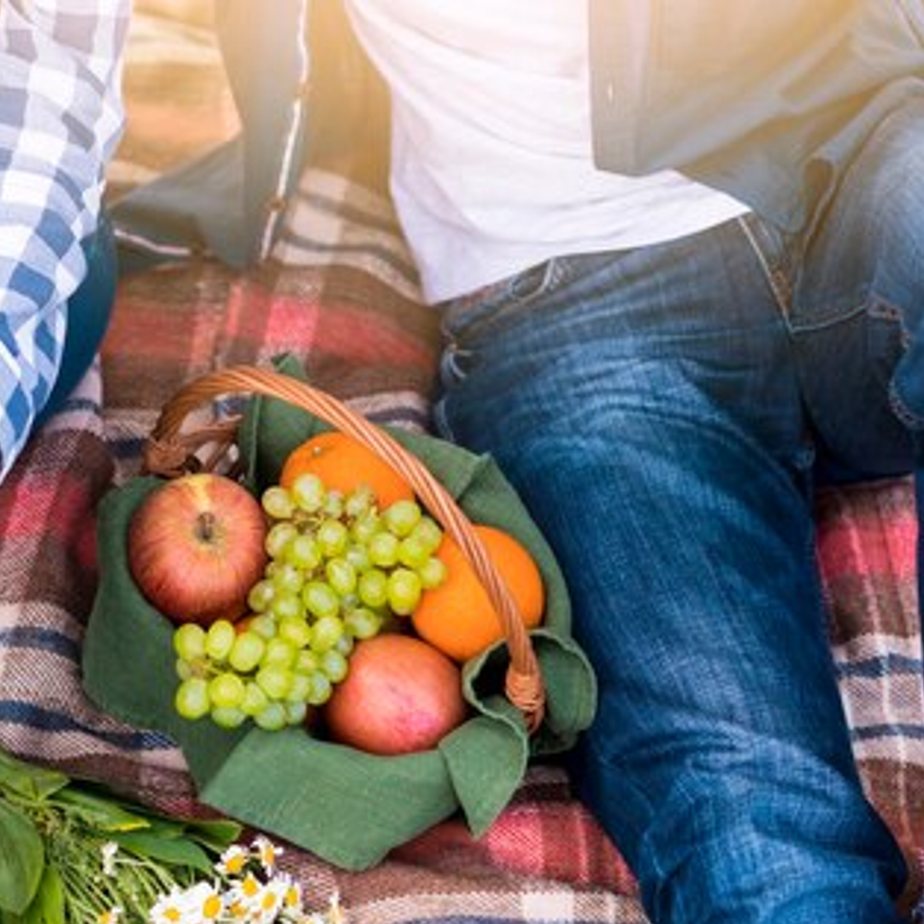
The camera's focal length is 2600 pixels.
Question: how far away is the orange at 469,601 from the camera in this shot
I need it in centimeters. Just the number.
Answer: 129.3

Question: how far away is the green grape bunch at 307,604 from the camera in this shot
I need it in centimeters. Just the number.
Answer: 127.3

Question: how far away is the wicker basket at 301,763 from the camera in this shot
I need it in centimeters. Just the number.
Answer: 127.2

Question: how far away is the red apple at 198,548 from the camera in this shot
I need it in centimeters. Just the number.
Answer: 129.0

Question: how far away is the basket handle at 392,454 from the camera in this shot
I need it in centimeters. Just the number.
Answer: 123.3

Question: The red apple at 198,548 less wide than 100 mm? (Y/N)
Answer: Y.

